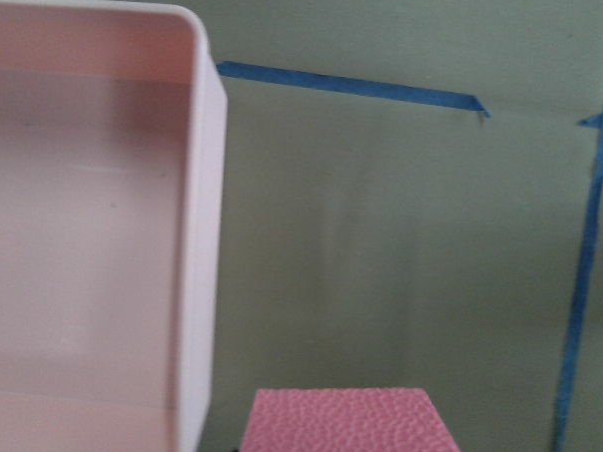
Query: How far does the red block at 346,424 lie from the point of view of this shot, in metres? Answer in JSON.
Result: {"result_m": 0.116}
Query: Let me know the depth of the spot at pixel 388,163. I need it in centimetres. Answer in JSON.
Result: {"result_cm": 31.0}
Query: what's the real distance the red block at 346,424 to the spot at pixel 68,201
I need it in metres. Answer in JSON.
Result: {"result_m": 0.270}
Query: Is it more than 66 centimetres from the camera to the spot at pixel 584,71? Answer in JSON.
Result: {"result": false}
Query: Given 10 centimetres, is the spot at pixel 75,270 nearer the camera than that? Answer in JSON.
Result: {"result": false}
